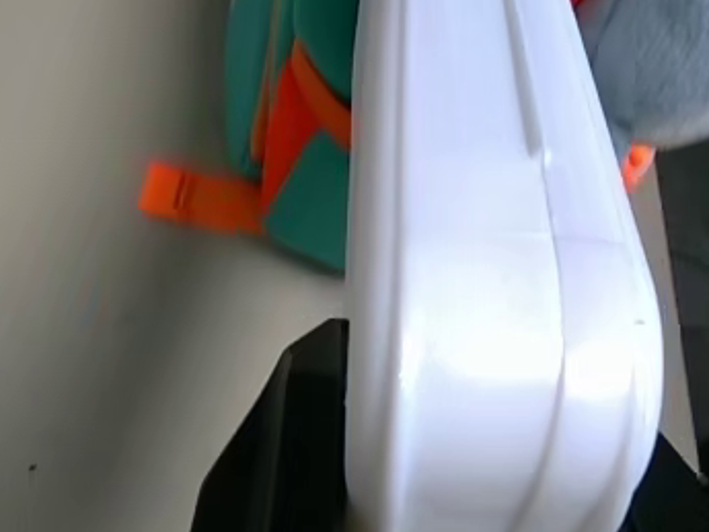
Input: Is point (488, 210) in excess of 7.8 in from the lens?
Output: no
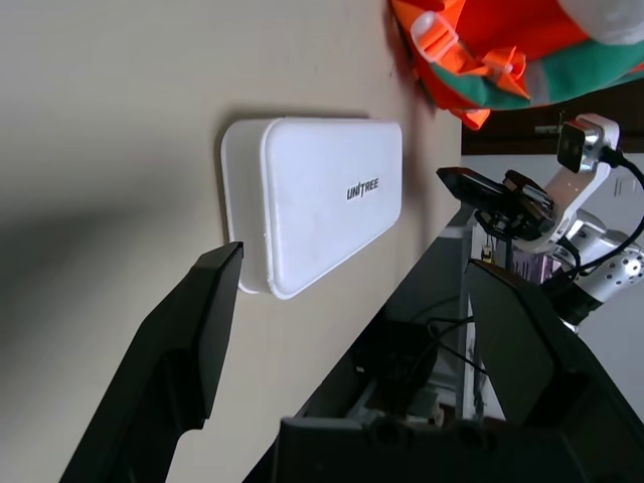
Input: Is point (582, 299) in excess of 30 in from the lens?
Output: no
